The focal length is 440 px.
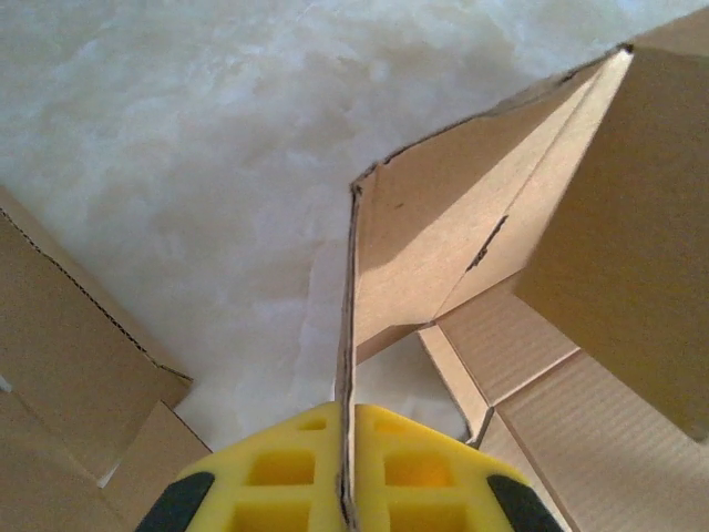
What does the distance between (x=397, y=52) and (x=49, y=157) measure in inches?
8.22

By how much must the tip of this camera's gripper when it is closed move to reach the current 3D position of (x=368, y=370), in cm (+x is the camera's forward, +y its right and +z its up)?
(11.0, 0.9, -1.3)

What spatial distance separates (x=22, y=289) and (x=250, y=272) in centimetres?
10.4

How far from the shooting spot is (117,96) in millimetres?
242

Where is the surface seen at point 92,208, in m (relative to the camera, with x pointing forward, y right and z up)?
(0.218, -0.128, 0.031)

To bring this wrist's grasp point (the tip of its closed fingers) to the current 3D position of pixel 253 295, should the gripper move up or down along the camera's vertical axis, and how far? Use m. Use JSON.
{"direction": "up", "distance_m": 0.022}

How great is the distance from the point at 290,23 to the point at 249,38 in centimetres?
2.8

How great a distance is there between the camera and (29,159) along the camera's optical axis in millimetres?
224

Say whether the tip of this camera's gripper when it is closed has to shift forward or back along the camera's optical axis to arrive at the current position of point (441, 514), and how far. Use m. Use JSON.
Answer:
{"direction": "back", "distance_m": 0.035}

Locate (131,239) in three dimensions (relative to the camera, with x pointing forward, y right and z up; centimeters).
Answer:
(21.4, -10.7, 1.5)

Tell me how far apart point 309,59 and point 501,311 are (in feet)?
0.609

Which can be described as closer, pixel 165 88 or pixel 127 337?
pixel 127 337

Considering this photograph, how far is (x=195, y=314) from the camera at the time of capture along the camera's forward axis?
0.671 feet

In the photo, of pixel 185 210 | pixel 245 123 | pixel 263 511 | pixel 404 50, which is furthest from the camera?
pixel 404 50

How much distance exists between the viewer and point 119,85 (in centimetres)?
24.5

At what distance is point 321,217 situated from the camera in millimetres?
228

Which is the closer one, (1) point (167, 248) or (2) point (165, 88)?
(1) point (167, 248)

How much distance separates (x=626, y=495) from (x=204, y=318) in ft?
0.684

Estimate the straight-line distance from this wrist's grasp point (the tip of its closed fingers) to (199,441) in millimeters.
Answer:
119

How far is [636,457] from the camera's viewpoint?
0.199 metres

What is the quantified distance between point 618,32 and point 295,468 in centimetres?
36.2

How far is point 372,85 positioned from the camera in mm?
262

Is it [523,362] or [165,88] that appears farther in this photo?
[165,88]

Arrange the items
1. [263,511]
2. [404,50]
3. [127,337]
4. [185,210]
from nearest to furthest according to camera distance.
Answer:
[263,511] → [127,337] → [185,210] → [404,50]

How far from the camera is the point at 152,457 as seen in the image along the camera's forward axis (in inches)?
7.16

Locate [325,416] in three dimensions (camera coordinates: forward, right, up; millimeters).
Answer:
(84, -4, -28)

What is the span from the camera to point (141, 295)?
20.5 cm
